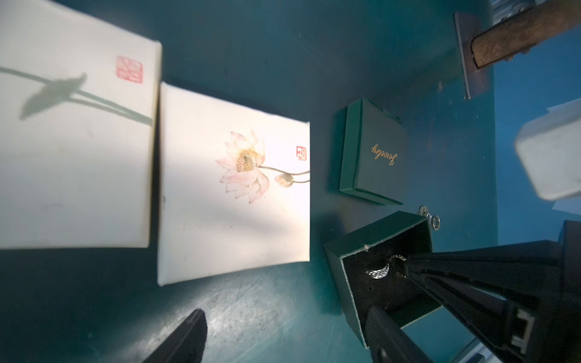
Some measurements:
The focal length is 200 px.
Distance the end effector must still advance to draw even with the box located at [374, 165]?
=> Around 0.122 metres forward.
Looking down the gripper's axis, how far ahead of the tips is the flower located at [245, 180]?
=> 0.041 metres from the fingertips.
how far left or right do the fingers have to go to be in line with the box located at [374, 165]
=> 0.083 metres to the right or so.
Does the flower located at [245, 180] appear on the left or right relative to the tool tip?
=> Left, judging by the image.
